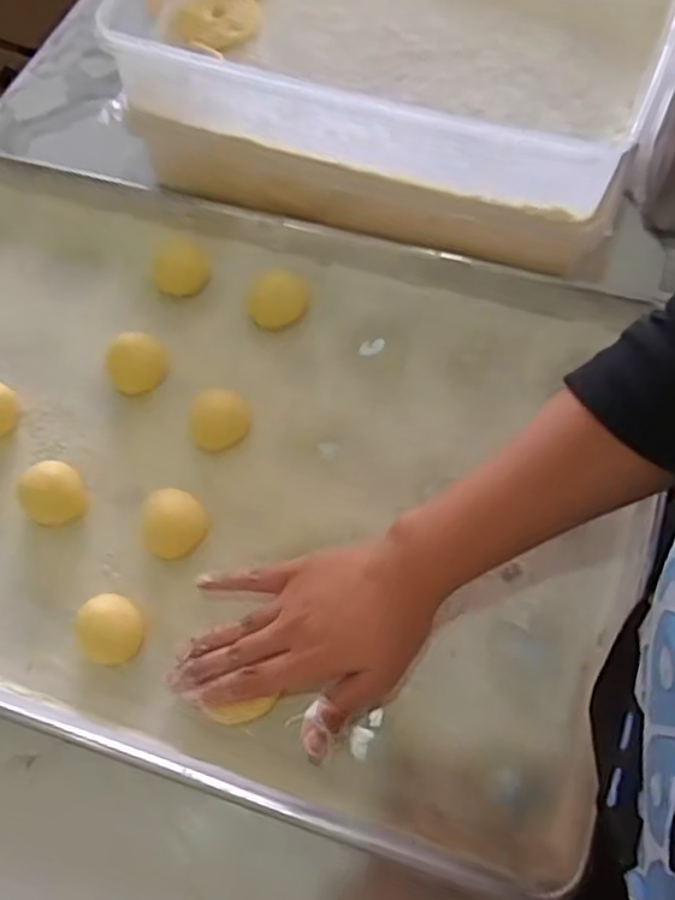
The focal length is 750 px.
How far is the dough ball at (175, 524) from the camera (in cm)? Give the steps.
Endpoints: (175, 488), (175, 561)
Physical size: about 4.9 cm
Size in the image = 561 - 488 = 73 px
Distance from the camera = focal length * physical size / size in the image = 750 * 4.9 / 73 = 50.3 cm
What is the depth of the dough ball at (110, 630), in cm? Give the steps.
Endpoints: (110, 592), (110, 667)
Physical size: about 4.7 cm
Size in the image = 667 - 592 = 75 px
Distance from the camera = focal length * physical size / size in the image = 750 * 4.7 / 75 = 47.0 cm
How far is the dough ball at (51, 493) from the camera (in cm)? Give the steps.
Endpoints: (16, 493), (87, 493)
Physical size: about 4.9 cm
Size in the image = 87 - 16 = 71 px
Distance from the camera = focal length * physical size / size in the image = 750 * 4.9 / 71 = 51.8 cm
